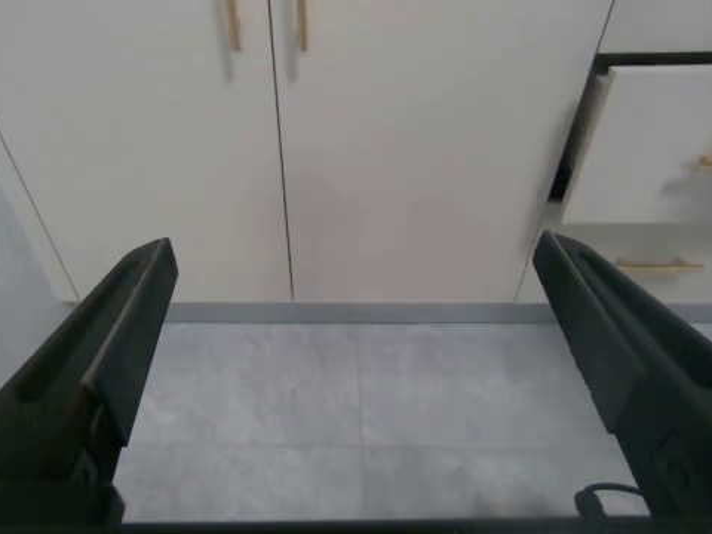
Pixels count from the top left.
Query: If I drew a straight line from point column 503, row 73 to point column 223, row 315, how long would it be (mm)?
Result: 680 millimeters
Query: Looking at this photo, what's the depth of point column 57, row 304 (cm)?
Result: 83.6 centimeters
